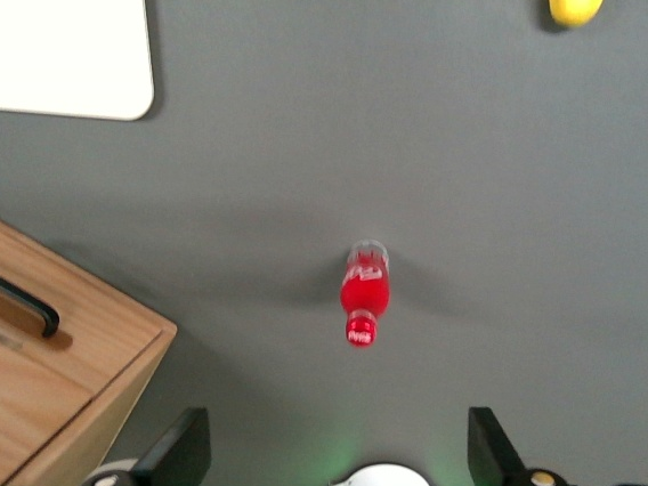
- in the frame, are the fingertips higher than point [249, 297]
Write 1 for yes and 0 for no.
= 0
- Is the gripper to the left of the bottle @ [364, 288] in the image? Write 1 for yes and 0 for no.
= 1
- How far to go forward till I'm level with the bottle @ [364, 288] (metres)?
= 0.286
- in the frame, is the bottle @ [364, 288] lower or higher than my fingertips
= higher
